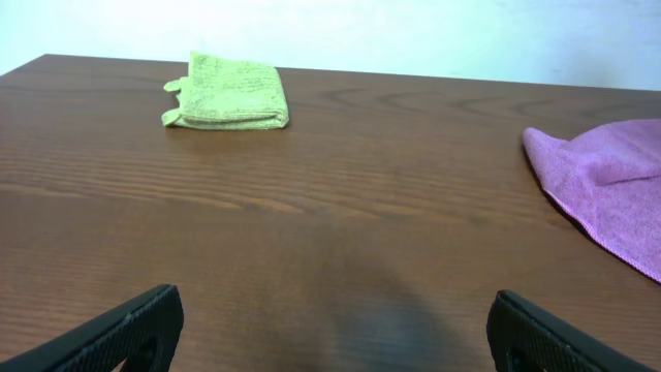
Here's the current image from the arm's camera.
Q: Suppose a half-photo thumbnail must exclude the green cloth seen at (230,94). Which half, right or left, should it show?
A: right
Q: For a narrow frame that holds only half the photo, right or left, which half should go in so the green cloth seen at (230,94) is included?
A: left
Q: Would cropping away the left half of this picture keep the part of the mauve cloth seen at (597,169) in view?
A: yes
